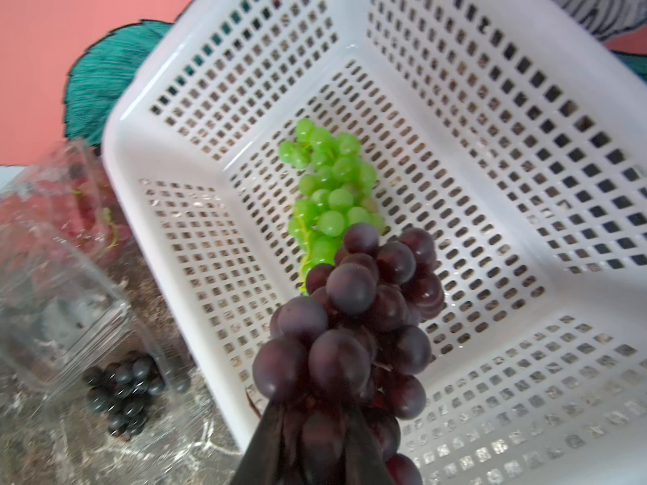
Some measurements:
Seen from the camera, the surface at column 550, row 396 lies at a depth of 174 mm.
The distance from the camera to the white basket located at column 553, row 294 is 218 mm.
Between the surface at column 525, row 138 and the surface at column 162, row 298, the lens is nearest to the surface at column 525, row 138.
